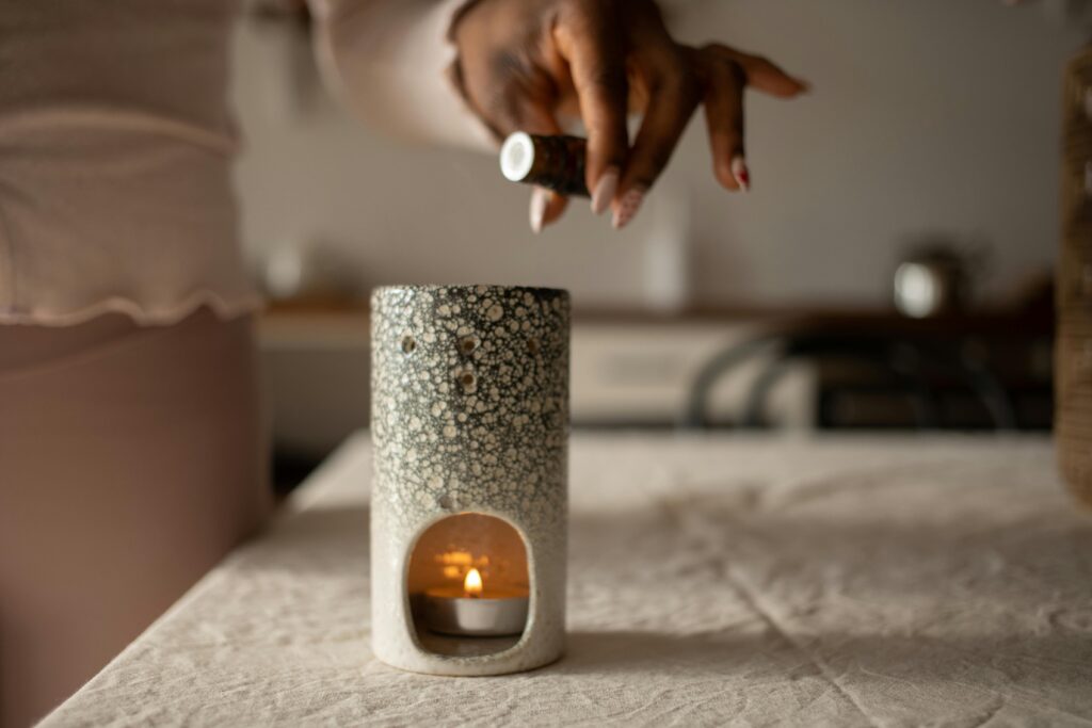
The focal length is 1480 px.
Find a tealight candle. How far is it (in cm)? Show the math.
Position in the image: (475, 609)
Endpoints: (424, 607), (527, 611)
Size in the image = √((527 − 424)² + (611 − 607)²) = 103 px
Physical size ≈ 3.7 cm
Depth = focal length × physical size / size in the image = 1480 × 3.7 / 103 = 53.2 cm
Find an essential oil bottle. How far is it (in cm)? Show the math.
Position in the image: (546, 162)
Endpoints: (500, 150), (583, 172)
Size in the image = √((583 − 500)² + (172 − 150)²) = 86 px
Physical size ≈ 3.1 cm
Depth = focal length × physical size / size in the image = 1480 × 3.1 / 86 = 53.3 cm
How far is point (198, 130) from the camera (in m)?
0.698
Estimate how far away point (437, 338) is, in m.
0.517
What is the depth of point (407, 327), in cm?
52.2
